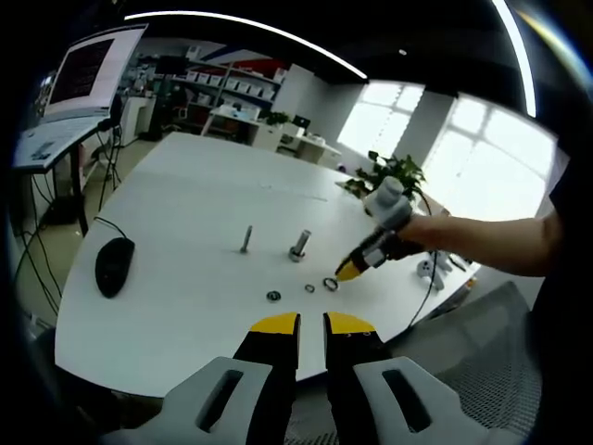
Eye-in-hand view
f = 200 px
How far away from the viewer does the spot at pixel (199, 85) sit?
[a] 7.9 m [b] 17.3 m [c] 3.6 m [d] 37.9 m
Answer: [c] 3.6 m
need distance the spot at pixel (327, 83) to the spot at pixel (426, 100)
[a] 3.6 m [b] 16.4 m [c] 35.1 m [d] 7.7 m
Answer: [a] 3.6 m
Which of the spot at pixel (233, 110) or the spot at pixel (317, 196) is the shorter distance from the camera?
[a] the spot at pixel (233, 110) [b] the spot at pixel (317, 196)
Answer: [b] the spot at pixel (317, 196)
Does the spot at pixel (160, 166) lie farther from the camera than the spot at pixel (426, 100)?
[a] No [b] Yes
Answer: [a] No
